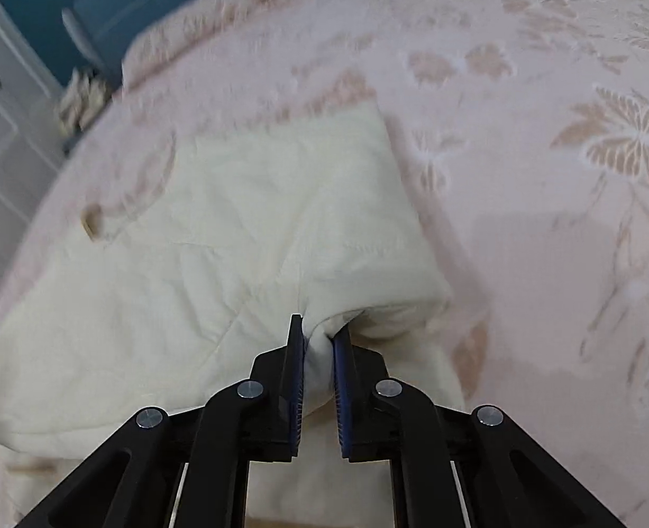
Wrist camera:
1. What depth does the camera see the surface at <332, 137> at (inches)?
The surface at <332, 137> lies at roughly 9.2 inches from the camera.
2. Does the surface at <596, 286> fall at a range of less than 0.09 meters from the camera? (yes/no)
No.
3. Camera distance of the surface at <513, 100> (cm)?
From where the picture was taken, the surface at <513, 100> is about 19.6 centimeters away.
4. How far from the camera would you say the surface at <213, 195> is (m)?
In this image, the depth of the surface at <213, 195> is roughly 0.249 meters.
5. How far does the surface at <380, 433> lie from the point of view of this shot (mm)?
The surface at <380, 433> sits 70 millimeters from the camera.
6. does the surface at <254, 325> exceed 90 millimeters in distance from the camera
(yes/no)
Yes.
